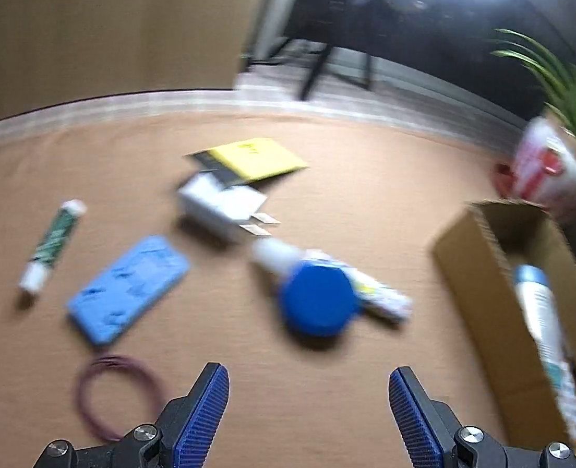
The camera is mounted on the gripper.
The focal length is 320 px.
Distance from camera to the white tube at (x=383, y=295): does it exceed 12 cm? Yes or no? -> yes
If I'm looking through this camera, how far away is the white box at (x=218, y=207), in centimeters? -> 21.1
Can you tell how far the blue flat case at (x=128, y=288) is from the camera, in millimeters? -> 179
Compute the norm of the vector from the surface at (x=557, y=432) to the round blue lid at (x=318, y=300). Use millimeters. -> 208
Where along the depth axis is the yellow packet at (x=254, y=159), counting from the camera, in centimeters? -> 26.4
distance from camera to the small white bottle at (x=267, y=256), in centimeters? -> 21.2
